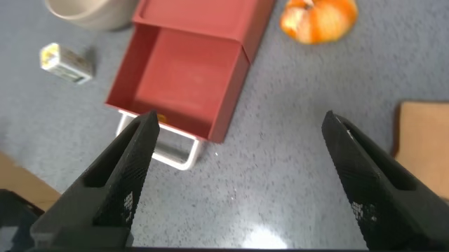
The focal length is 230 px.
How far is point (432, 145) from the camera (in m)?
0.263
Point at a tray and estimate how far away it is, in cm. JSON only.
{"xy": [182, 77], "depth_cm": 40.3}
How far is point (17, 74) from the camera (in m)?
0.559
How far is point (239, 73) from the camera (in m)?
0.336
